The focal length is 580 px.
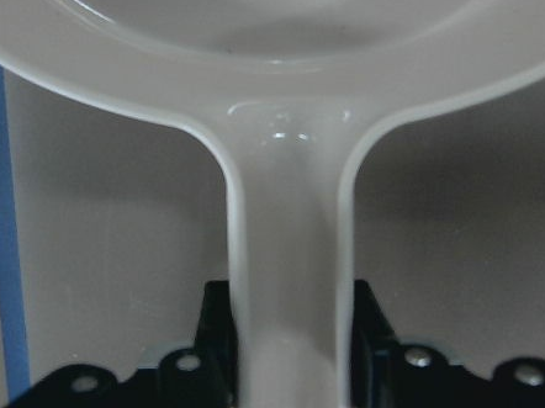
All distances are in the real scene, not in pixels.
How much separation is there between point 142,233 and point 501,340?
0.477ft

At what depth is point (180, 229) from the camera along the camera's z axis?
0.22m

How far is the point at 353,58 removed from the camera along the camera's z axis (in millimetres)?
190

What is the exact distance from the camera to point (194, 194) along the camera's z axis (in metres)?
0.21

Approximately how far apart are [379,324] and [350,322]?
1.7cm

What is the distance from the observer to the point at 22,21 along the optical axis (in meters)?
0.16

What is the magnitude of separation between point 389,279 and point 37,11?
0.507 ft

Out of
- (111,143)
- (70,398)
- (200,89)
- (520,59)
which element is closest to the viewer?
(70,398)

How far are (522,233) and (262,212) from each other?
11.7cm

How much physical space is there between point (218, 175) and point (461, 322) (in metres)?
0.11

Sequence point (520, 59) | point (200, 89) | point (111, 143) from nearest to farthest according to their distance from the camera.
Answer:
point (520, 59)
point (200, 89)
point (111, 143)

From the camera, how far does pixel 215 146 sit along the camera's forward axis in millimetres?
145

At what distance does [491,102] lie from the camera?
20.4cm

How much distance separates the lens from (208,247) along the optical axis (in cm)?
21.9

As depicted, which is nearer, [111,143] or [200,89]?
[200,89]

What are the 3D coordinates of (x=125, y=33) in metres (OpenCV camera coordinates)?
(-0.048, -0.056, 0.185)

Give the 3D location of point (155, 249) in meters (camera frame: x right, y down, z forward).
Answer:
(-0.044, 0.017, 0.219)

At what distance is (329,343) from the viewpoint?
5.95 inches

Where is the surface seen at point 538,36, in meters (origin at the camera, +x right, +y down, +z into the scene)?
(0.070, -0.044, 0.153)

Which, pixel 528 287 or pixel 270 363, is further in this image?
pixel 528 287

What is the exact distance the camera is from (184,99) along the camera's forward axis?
0.16 m

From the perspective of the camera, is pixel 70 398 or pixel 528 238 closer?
pixel 70 398

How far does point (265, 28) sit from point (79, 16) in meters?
0.06
